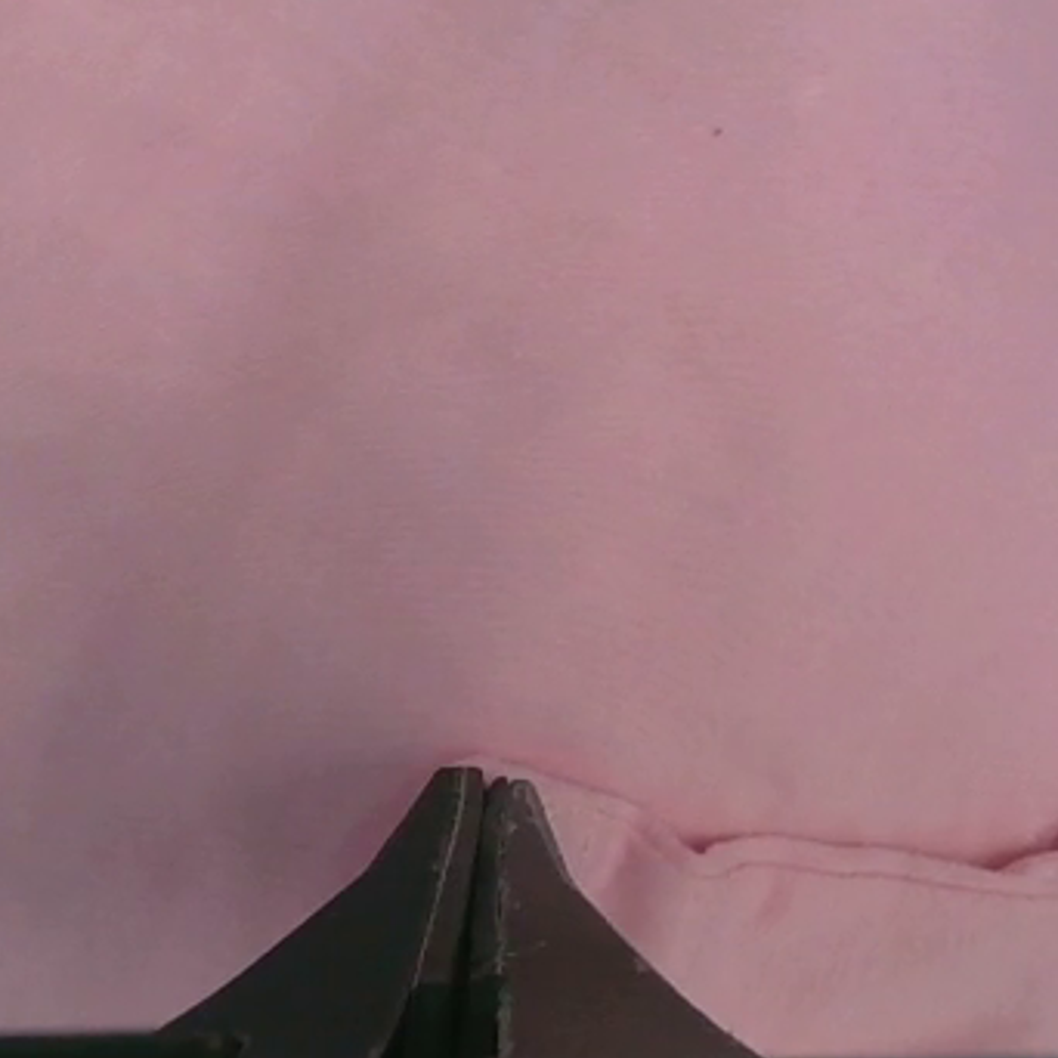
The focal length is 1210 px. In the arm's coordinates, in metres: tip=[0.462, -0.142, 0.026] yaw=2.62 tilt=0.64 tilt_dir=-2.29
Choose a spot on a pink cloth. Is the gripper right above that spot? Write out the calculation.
Pink cloth: at (830, 360)
Where the gripper would land: (477, 769)
Gap right in the picture ≈ 0.046 m
Gap up in the picture ≈ 0.053 m
Picture right, in the arm's axes = (cos(yaw), sin(yaw)) = (cos(2.62), sin(2.62)) = (-0.867, 0.498)
Picture up, in the arm's axes = (-sin(yaw), cos(yaw)) = (-0.498, -0.867)
Move = gap right * picture right + gap up * picture up = 0.046 * (-0.867, 0.498) + 0.053 * (-0.498, -0.867) = (-0.066, -0.023) m
New position = tip + move = (0.462, -0.142) + (-0.066, -0.023) = (0.396, -0.165) m
Length of the move = sqrt((-0.066)^2 + (-0.023)^2) = 0.070 m
Lined up (within 0.02 m)? 0.070 >= 0.02, so no
